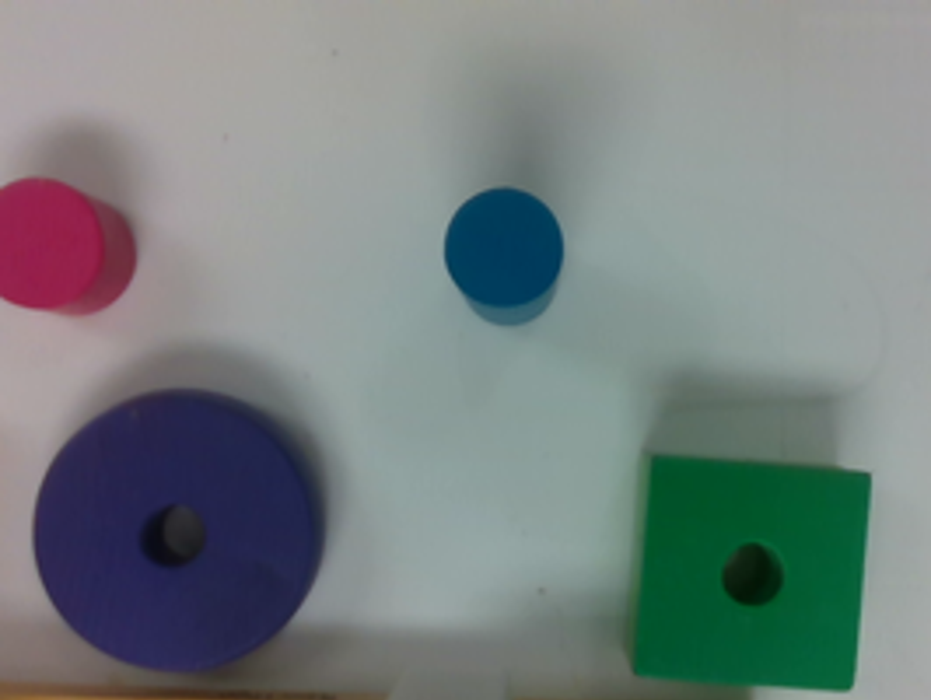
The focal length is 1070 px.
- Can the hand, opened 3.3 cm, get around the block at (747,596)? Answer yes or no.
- No.
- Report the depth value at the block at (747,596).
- 30.3 cm.
